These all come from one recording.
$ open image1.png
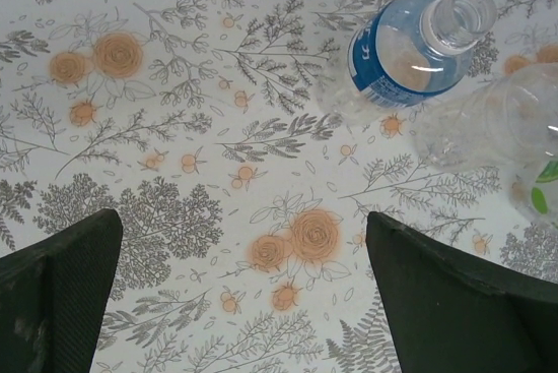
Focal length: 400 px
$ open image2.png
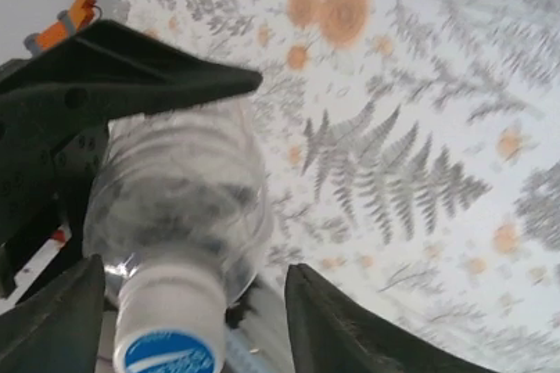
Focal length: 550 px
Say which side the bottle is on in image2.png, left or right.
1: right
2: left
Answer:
2
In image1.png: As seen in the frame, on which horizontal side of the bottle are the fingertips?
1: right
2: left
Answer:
2
